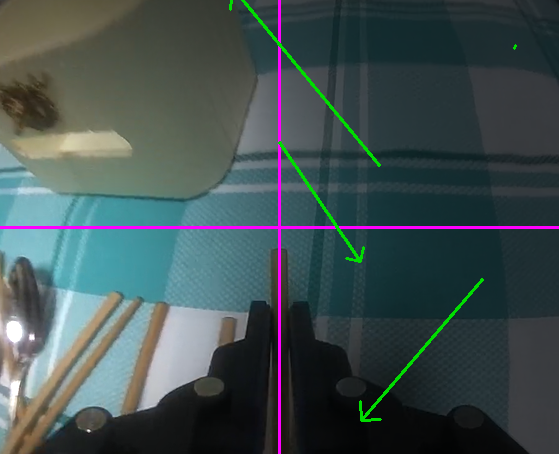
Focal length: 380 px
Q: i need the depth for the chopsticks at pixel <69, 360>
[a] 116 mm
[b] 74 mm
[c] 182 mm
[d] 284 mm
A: c
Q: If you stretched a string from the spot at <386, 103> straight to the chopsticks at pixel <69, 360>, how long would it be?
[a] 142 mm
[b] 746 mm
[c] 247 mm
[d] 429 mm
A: c
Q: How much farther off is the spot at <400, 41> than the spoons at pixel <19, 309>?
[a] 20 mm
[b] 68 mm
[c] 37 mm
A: b
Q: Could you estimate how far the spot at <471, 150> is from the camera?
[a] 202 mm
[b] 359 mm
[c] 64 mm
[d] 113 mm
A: a
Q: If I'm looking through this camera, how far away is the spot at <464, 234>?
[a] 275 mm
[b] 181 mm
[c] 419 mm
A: b
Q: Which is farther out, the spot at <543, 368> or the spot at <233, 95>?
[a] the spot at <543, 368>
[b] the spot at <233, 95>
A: b
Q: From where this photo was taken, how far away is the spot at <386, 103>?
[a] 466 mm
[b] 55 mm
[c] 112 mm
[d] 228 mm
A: d
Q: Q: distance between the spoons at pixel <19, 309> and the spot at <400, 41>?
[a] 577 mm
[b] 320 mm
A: b
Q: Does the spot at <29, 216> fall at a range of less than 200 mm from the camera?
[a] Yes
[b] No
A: b
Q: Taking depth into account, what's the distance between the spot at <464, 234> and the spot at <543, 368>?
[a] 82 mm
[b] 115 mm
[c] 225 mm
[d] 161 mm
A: a
